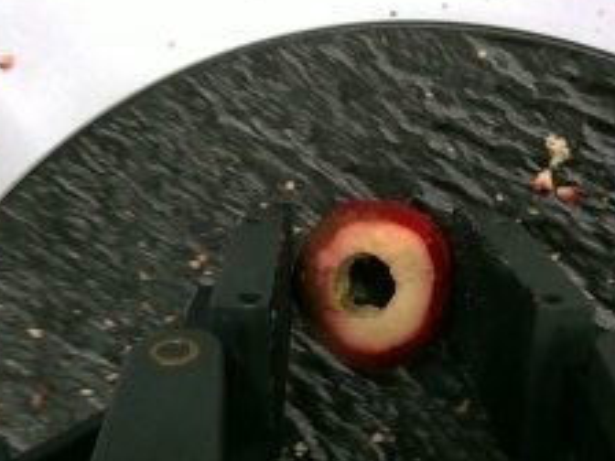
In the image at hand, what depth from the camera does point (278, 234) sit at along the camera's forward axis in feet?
0.296

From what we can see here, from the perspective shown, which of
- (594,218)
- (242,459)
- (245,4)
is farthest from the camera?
(245,4)

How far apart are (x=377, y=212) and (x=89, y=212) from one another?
0.213ft

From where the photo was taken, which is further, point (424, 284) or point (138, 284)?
point (138, 284)

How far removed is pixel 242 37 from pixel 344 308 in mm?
84

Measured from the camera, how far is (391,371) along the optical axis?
0.117 metres

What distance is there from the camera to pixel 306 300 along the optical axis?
9.0 centimetres

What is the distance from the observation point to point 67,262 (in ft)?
0.415

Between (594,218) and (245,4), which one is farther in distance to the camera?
(245,4)

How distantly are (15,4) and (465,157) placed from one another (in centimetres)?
13.3

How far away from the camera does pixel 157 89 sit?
12.4cm

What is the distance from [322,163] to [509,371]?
0.060 m

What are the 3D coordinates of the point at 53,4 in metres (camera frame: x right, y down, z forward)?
(-0.070, -0.063, 0.163)

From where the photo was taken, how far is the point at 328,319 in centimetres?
9.1

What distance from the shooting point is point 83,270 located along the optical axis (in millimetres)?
126

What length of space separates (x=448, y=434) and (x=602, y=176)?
5.6 cm

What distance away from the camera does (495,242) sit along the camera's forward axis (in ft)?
0.269

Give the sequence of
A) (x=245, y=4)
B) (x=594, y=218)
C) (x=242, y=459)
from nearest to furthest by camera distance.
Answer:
(x=242, y=459) → (x=594, y=218) → (x=245, y=4)

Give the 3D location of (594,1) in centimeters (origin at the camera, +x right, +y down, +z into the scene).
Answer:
(6.6, -5.3, 13.2)

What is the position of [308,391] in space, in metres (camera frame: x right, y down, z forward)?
(0.000, 0.032, 0.120)

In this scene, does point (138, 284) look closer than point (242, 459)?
No

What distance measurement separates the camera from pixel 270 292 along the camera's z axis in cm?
7.4
